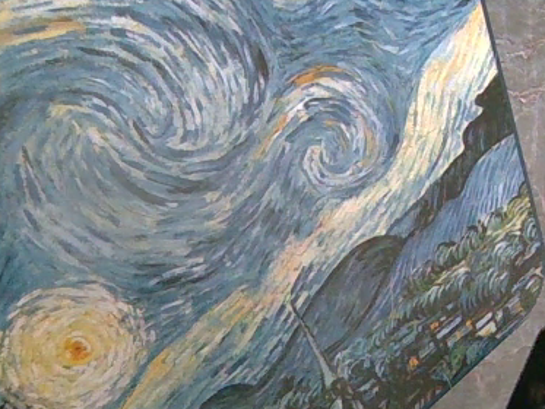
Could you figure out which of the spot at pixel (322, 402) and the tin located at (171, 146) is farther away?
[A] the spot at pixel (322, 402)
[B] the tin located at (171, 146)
A
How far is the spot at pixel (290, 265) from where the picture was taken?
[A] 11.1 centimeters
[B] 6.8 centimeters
A
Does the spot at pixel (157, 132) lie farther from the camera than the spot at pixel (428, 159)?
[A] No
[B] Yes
A
